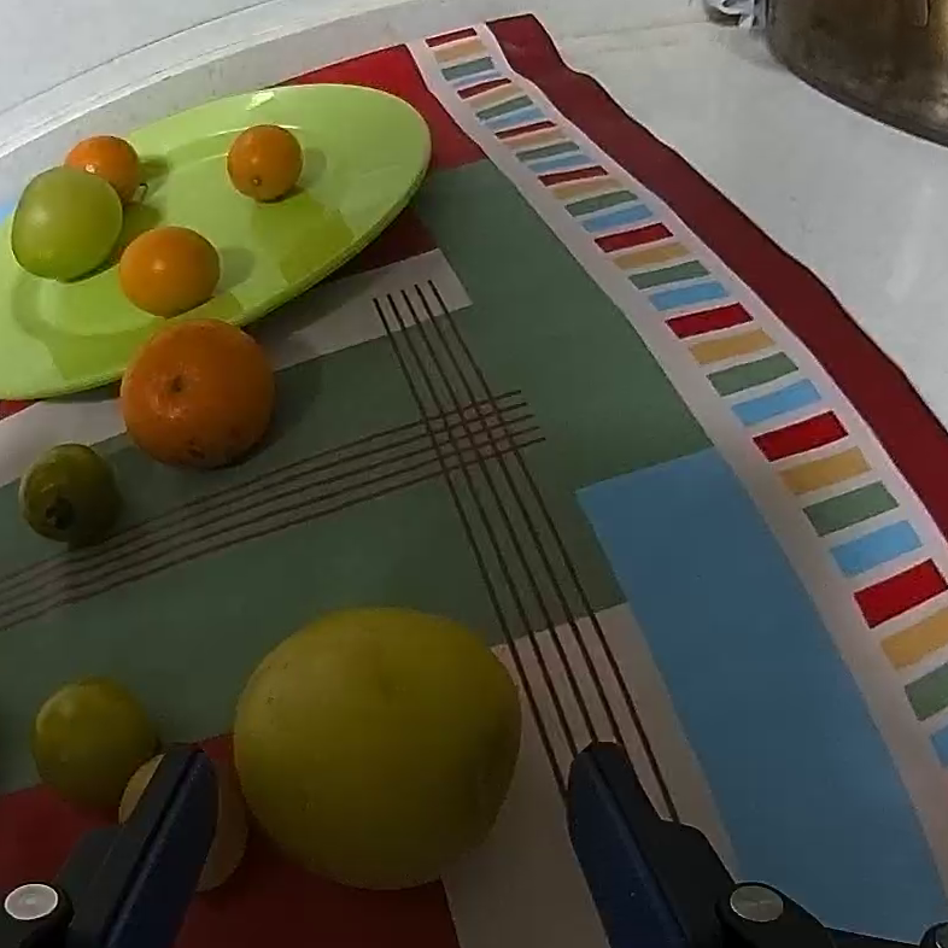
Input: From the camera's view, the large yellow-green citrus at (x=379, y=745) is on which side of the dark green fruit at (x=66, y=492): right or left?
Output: right
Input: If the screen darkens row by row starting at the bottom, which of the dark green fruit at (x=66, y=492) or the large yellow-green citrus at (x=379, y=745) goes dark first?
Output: the large yellow-green citrus
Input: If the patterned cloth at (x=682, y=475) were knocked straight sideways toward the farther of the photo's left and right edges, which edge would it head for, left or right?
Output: left
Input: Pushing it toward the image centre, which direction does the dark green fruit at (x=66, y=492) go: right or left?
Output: right
